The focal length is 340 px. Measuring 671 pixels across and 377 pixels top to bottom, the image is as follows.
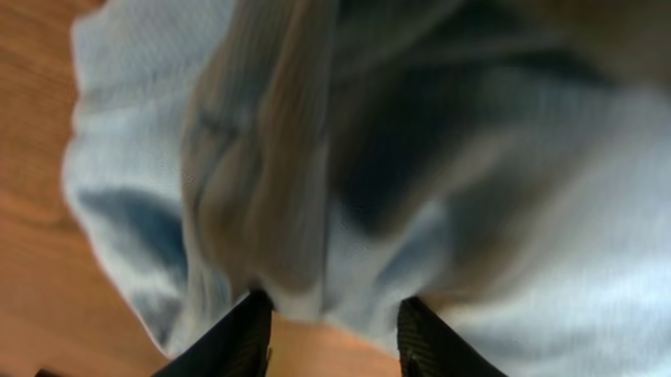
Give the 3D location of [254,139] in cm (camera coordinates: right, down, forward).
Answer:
(-1.9, -1.2, 8.0)

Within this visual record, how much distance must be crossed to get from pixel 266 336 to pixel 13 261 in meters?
0.139

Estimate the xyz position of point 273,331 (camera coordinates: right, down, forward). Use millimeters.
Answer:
(-26, 58, 138)

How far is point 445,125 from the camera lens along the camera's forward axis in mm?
69

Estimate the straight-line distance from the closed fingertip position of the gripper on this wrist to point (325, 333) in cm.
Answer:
3.7

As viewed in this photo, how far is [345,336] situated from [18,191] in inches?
4.99

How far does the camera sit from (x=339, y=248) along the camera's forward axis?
0.091 meters

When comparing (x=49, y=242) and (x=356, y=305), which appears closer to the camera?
(x=356, y=305)

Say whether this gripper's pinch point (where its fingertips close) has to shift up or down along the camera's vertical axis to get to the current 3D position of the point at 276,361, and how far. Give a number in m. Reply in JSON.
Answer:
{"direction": "down", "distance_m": 0.044}

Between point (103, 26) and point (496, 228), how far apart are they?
0.099 meters

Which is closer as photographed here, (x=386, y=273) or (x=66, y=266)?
(x=386, y=273)

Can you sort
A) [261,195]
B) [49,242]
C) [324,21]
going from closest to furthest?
[324,21], [261,195], [49,242]

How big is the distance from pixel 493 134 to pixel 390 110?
21 mm

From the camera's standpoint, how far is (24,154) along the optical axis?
106 mm

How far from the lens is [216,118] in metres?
0.079

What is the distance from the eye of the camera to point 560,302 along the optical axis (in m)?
0.087

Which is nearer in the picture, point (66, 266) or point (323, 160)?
point (323, 160)

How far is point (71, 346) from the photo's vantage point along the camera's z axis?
0.665ft

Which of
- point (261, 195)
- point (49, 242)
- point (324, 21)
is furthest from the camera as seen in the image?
point (49, 242)

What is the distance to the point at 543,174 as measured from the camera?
0.070 meters

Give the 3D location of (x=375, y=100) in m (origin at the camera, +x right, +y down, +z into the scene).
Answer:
(0.008, -0.018, 0.069)

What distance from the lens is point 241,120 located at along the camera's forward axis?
7.8 centimetres

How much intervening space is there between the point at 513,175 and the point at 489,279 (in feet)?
0.101

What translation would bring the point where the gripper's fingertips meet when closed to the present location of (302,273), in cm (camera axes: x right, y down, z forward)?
(-0.9, -1.0, 0.2)

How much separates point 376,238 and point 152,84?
0.213 ft

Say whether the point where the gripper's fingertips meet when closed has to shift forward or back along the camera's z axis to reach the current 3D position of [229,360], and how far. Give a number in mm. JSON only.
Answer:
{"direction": "back", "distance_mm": 33}

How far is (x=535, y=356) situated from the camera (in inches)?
3.95
